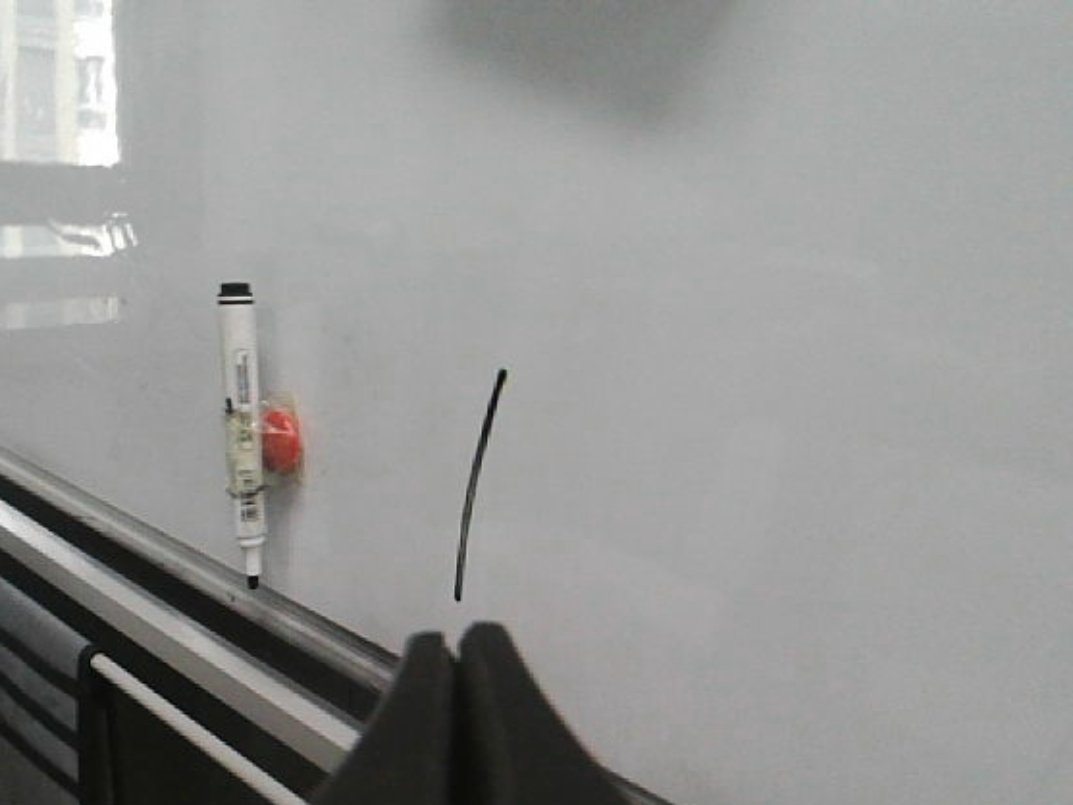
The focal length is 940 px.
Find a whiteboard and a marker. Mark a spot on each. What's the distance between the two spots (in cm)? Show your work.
Whiteboard: pixel (754, 249), depth ~ 26.6 cm
Marker: pixel (235, 307), depth ~ 40.2 cm
Offset across the image ~ 17.9 cm
Depth offset = 40.2 - 26.6 = 13.6 cm
Straight-line distance = sqrt(offset across the image**2 + depth offset**2) = sqrt(17.9**2 + 13.6**2) = 22.5 cm
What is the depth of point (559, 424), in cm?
32.2
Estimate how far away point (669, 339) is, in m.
0.288
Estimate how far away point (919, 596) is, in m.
0.252
